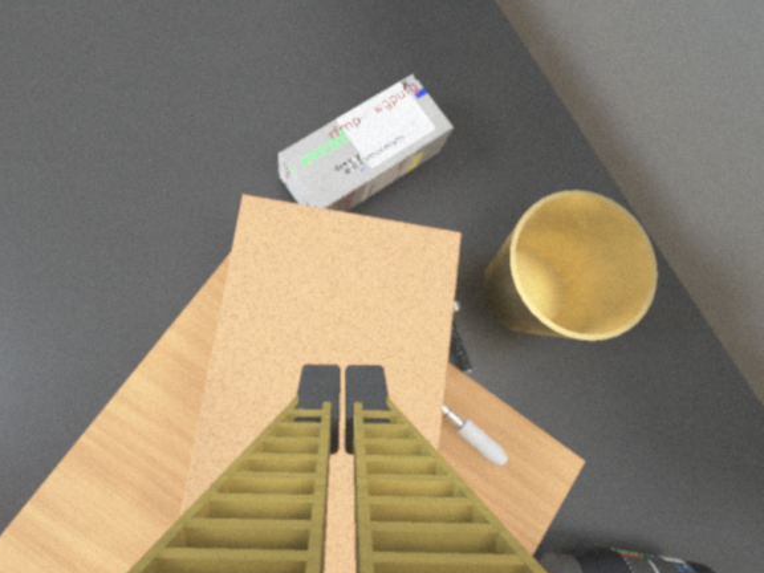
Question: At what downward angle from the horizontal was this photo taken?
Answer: 74°

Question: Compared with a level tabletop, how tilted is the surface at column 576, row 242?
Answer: 79°

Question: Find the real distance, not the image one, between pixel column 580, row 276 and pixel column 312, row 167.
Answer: 8.0 inches

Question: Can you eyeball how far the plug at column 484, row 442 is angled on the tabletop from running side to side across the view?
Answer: 40°

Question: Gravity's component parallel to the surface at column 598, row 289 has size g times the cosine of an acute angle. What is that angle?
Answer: 11°

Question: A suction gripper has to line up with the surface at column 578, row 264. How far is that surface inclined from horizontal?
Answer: 79°

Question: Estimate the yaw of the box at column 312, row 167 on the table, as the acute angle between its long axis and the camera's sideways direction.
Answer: 36°

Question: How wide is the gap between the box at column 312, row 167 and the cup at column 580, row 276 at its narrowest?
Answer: 3.3 inches

